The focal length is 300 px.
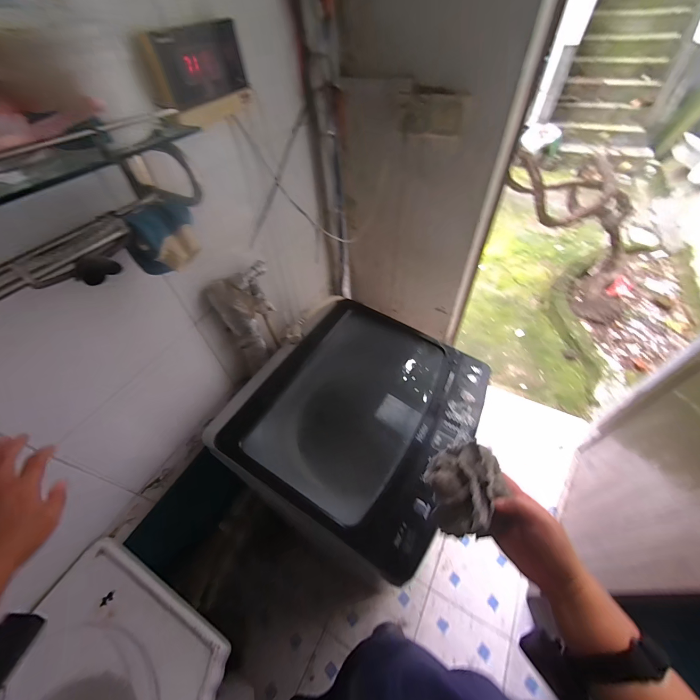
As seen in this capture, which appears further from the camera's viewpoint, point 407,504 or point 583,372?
point 583,372

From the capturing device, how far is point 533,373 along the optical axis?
2093mm

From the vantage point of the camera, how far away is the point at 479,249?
105.0 cm

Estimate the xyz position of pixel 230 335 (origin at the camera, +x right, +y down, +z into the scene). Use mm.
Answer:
(-309, -37, 774)

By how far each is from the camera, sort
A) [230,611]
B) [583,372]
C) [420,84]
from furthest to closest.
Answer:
[583,372] > [230,611] > [420,84]

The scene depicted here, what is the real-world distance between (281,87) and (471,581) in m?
1.767

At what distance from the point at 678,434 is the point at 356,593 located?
1.423 metres

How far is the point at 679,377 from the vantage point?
1.114m

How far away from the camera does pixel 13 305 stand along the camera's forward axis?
0.478 metres

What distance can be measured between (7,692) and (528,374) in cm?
242.4

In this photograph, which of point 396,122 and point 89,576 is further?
point 396,122

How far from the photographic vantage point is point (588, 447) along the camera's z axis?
1590 mm

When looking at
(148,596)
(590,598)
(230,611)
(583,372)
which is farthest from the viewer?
(583,372)

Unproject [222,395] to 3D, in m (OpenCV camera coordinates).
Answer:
(-0.361, 0.128, 0.850)

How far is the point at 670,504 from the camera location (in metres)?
0.897

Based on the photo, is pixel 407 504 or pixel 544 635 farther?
pixel 407 504

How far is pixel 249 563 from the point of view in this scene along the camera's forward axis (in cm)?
121.5

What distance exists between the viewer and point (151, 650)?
1.770 feet

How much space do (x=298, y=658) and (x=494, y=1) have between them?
6.499ft

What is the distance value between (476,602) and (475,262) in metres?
1.352

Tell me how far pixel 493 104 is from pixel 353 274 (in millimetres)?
728

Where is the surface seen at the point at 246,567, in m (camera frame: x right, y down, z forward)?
(-0.416, 0.871, 1.204)

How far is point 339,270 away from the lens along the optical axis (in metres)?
1.134
